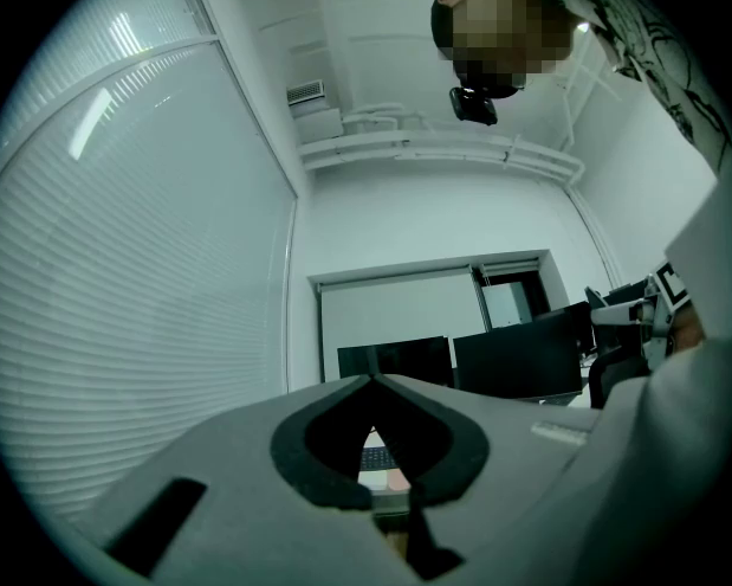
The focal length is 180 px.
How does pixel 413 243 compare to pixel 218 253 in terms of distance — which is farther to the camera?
pixel 413 243

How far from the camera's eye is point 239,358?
1.931 ft

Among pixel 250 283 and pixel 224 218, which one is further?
pixel 250 283

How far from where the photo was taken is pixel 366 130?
1.374m

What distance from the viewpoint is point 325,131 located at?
123.5cm

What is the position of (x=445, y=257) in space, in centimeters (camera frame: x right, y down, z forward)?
(58.5, -26.1, 124.4)

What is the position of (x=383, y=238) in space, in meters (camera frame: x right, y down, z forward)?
(0.137, -0.420, 1.339)

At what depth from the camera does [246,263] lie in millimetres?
694

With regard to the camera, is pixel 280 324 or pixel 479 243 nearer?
pixel 280 324

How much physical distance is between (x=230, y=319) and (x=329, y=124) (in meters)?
1.680

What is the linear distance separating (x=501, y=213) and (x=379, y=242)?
1203 millimetres

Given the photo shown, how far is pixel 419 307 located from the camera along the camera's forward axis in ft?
4.280

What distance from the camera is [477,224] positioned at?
51.80 inches

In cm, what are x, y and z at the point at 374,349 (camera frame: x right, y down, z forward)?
(4.4, 30.4, 93.1)

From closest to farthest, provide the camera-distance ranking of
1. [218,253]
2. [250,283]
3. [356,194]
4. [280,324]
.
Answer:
1. [218,253]
2. [250,283]
3. [280,324]
4. [356,194]

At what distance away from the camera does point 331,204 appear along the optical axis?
4.974 ft

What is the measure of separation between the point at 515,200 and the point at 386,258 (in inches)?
60.15

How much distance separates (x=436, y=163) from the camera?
1605mm

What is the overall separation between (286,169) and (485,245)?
1581mm

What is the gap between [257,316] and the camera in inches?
29.01

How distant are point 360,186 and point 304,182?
0.521 m

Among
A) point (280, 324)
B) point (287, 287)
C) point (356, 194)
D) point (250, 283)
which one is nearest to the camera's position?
point (250, 283)

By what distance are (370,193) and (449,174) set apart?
87.4cm
